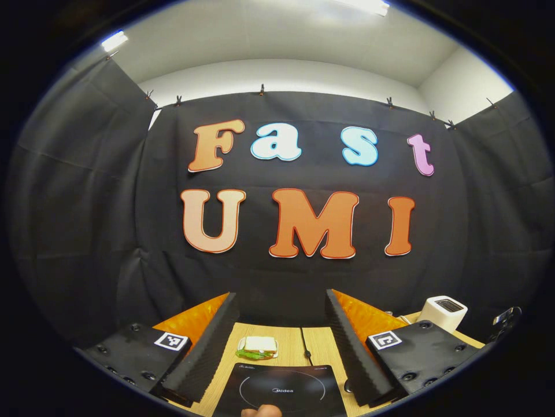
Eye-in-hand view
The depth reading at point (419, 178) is seventy-two centimetres.
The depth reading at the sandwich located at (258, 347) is forty-four centimetres.
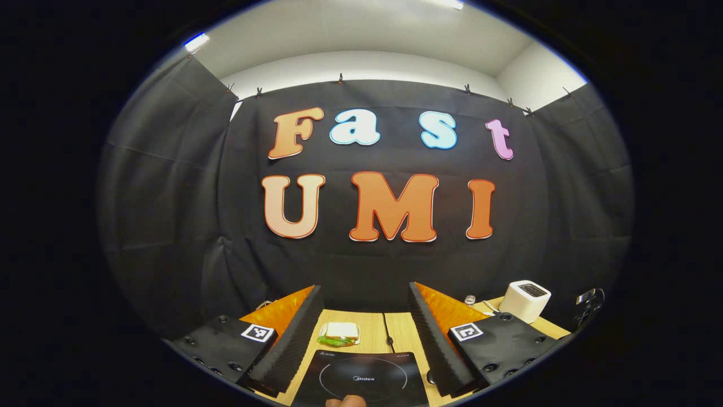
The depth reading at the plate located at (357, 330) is forty-eight centimetres.
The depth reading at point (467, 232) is sixty-eight centimetres.
